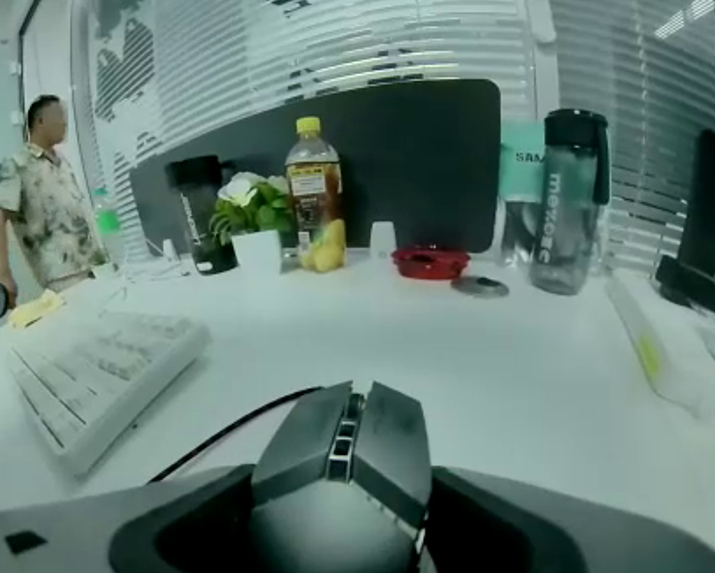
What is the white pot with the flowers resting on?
The white desk
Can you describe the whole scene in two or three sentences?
A white desk holds a computer mouse between the gripper's fingers, a pale keyboard on the left, and a row of bottles, a potted plant and a red dish along the back. Behind them are a dark panel and windows with blinds. A person in a patterned short-sleeved shirt stands at the far left.
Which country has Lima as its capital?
Peru
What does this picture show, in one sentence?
It shows a gripper's view of a computer mouse on a white office desk, with a keyboard, bottles and a plant around it.
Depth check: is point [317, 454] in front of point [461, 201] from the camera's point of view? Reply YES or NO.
YES
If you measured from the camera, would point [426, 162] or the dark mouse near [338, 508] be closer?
The dark mouse near [338, 508] sits closer.
